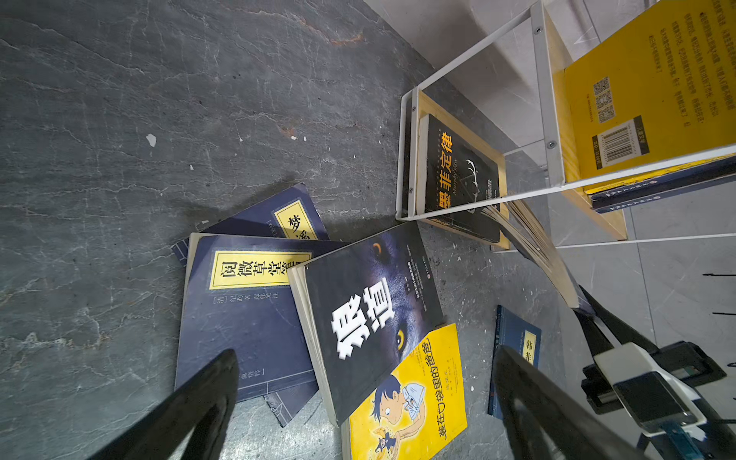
What tool-frame translation puts the tip on the yellow cartoon book at [407, 420]? Answer in a sentence.
=> Go 5.2 cm to the right, 26.3 cm down and 11.7 cm forward.
Checking: how far is the black book at [364, 291] from my camera right now? Tell me briefly.
=> Depth: 28.5 cm.
